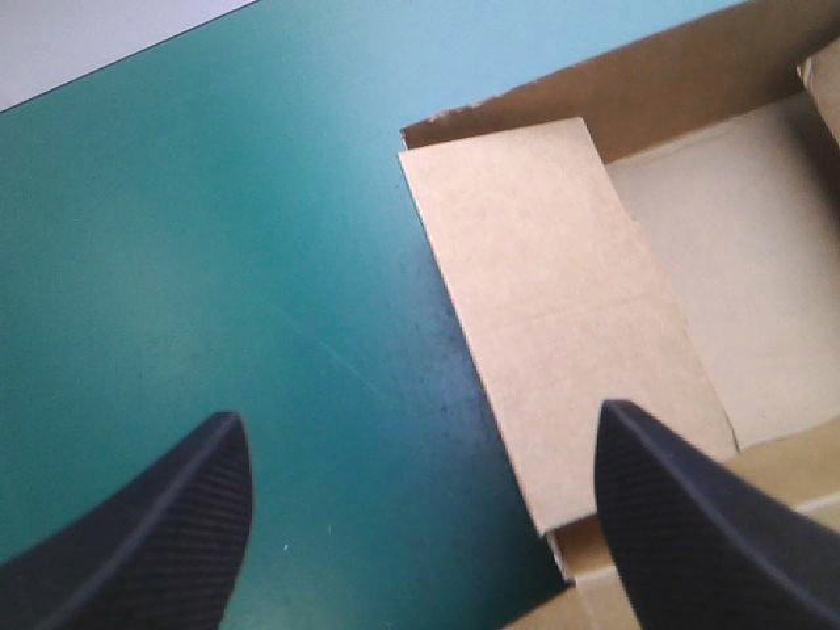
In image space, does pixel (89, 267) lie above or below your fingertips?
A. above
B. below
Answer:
A
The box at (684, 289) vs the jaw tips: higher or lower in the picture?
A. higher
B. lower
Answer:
A
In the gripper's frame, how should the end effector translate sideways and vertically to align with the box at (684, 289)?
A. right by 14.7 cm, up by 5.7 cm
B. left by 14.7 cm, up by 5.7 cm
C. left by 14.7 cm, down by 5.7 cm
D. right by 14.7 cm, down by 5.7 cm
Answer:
D
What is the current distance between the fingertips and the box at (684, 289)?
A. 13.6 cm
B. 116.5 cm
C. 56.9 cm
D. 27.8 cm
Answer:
D
